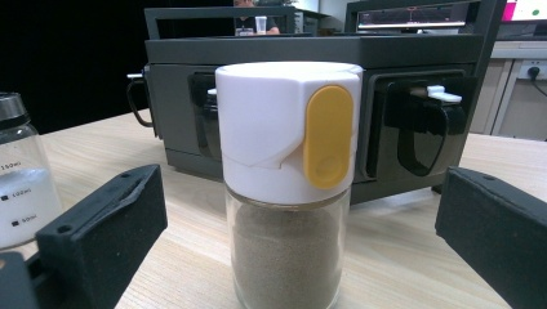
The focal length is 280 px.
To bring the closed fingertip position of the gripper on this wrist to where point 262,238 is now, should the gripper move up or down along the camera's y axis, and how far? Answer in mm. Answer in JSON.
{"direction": "down", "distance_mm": 30}

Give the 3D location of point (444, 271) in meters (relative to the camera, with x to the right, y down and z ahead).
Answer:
(0.113, 0.077, 0.184)

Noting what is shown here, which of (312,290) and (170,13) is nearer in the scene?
(312,290)

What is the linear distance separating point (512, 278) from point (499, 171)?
0.325 meters

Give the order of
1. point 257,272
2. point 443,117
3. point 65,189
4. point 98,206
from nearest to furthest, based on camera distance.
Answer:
point 98,206, point 257,272, point 443,117, point 65,189

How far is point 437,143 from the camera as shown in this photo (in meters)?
0.214

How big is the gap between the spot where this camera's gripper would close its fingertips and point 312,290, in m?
0.064

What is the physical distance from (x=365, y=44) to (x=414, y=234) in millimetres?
150

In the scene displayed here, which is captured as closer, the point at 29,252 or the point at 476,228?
the point at 476,228

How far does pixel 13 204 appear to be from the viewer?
0.698 ft

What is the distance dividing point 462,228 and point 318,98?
5.7 centimetres

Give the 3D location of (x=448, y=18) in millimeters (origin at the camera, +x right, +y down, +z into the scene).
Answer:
(1057, -821, 1678)

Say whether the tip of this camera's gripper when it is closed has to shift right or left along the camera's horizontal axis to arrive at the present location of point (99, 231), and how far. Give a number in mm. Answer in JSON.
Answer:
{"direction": "left", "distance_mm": 46}

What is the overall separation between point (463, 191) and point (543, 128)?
1712mm

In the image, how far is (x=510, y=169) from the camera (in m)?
0.325

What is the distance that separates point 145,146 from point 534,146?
1.820 ft

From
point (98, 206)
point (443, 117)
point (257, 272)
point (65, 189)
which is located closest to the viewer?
point (98, 206)

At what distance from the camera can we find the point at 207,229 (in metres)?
0.230

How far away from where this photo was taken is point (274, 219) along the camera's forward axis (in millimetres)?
116

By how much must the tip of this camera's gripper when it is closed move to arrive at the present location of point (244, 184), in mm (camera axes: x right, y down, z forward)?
(-20, 6, 1)

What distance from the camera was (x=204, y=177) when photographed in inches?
12.43

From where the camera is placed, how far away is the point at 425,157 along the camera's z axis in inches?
8.66

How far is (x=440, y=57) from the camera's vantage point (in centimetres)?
21.1

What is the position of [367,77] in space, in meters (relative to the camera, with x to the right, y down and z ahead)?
(0.066, -0.054, 0.196)

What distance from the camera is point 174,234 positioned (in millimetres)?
224

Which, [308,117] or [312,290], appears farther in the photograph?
[312,290]
